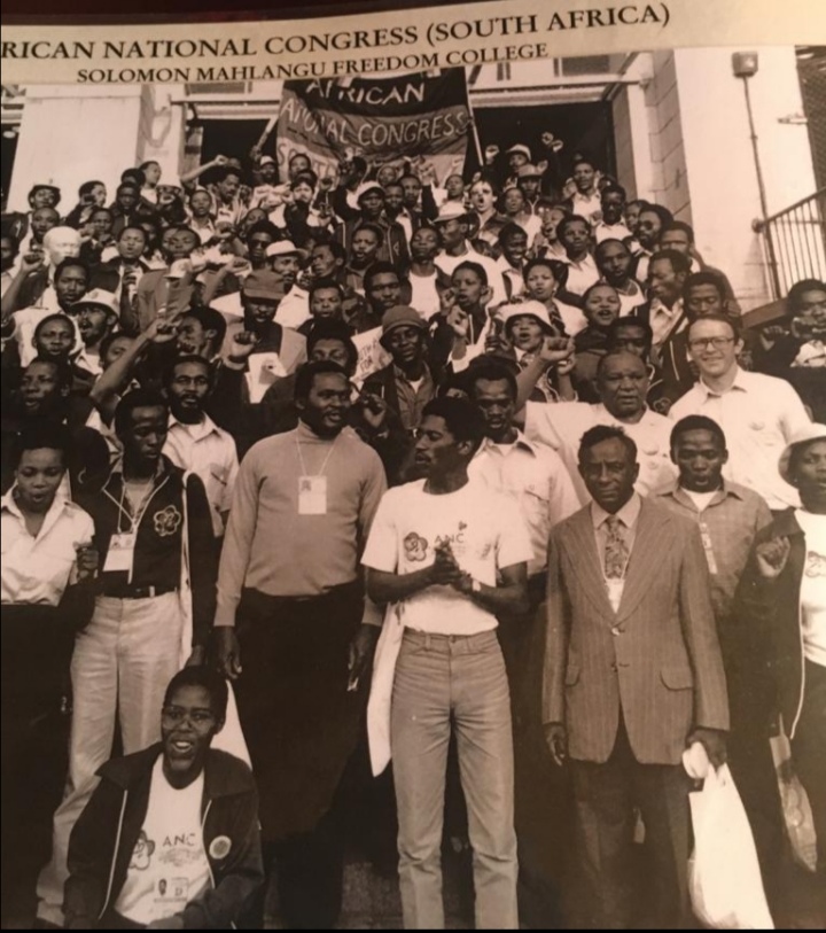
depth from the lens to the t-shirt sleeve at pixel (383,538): 11 feet
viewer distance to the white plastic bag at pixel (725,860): 11 feet
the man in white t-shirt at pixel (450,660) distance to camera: 11 feet
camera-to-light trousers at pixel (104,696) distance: 11 feet
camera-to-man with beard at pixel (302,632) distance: 11 feet
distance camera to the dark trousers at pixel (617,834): 11 feet
